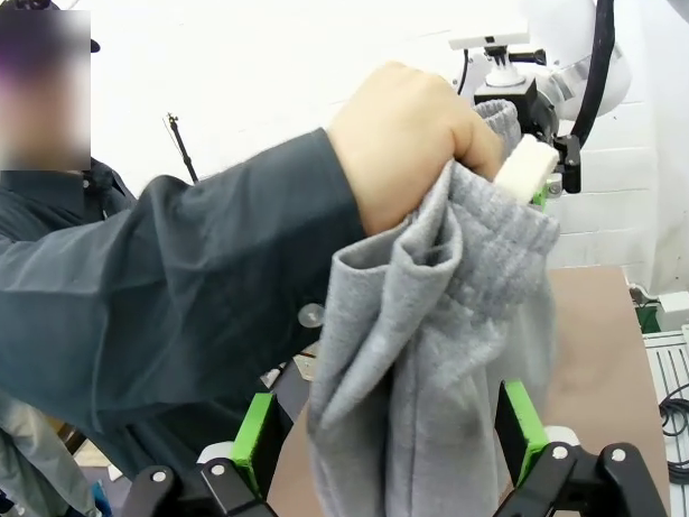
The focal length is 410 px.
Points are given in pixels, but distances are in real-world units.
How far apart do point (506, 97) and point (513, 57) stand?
0.041 meters

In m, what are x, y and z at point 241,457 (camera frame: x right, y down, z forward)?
(-0.027, 0.051, 0.093)

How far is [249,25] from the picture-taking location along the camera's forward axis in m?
1.662

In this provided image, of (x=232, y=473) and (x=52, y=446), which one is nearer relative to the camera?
(x=232, y=473)

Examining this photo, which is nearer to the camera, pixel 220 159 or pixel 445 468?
pixel 445 468

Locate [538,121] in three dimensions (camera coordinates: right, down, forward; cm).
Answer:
(17.7, -12.5, 32.7)

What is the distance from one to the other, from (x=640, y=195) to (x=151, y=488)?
6.402 ft

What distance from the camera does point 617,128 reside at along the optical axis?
1.371 meters

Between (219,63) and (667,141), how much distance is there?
2.110m

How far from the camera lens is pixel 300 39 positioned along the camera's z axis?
1643mm

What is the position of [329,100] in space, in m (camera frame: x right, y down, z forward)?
(-0.066, -0.716, 1.742)

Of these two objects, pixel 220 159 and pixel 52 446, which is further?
pixel 220 159

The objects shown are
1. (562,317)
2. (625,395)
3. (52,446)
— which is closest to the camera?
(625,395)

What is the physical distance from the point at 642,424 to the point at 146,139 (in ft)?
8.342

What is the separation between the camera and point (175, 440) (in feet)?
1.571

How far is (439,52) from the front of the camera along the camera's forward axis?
1.493m

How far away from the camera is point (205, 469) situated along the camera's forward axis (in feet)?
0.291

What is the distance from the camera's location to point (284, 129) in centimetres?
187.9

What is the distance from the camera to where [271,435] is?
0.370ft

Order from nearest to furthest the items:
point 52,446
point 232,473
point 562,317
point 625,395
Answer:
point 232,473 → point 625,395 → point 562,317 → point 52,446

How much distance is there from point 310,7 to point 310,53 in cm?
21.8

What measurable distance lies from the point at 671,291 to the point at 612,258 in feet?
1.294

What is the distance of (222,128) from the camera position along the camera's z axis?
6.466ft
